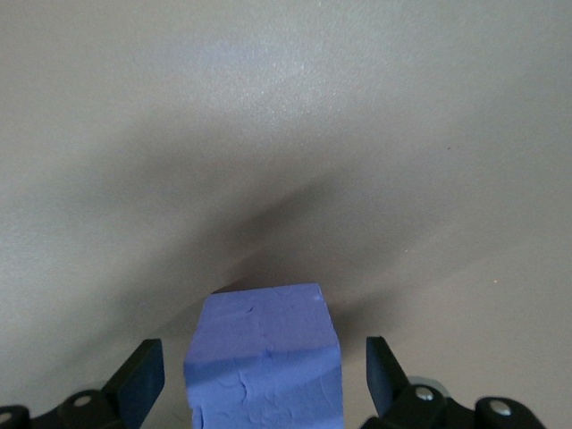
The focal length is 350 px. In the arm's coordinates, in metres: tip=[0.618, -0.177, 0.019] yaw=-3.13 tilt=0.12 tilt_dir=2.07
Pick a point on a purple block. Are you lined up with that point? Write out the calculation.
Purple block: pixel (263, 361)
Going straight down, the gripper lands at: (265, 341)
Gap right in the picture ≈ -0.001 m
Gap up in the picture ≈ 0.013 m (as if seen from straight overhead; perspective puts the point's pixel below the landing spot)
Picture right, in the arm's axes = (cos(yaw), sin(yaw)) = (cos(-3.13), sin(-3.13)) = (-1.000, -0.012)
Picture up, in the arm's axes = (-sin(yaw), cos(yaw)) = (0.012, -1.000)
Move = gap right · picture right + gap up · picture up = -0.001 · (-1.000, -0.012) + 0.013 · (0.012, -1.000) = (0.001, -0.013) m
Target = tip + move = (0.618, -0.177) + (0.001, -0.013) = (0.619, -0.190) m
Length of the move = √(0.001² + (-0.013)²) = 0.013 m
Lined up (within 0.02 m)? 0.013 < 0.02, so yes
